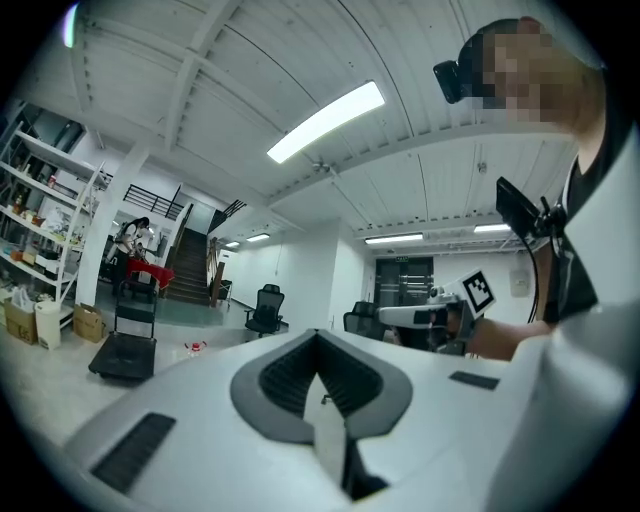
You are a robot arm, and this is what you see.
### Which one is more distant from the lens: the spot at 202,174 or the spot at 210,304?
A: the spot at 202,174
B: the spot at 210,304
B

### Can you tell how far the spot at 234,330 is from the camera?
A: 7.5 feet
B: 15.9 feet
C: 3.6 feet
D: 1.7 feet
A

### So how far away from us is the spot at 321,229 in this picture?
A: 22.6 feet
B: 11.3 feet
B

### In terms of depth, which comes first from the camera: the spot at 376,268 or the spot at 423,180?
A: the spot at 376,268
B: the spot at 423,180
B

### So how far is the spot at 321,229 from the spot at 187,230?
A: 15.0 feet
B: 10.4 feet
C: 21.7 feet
C

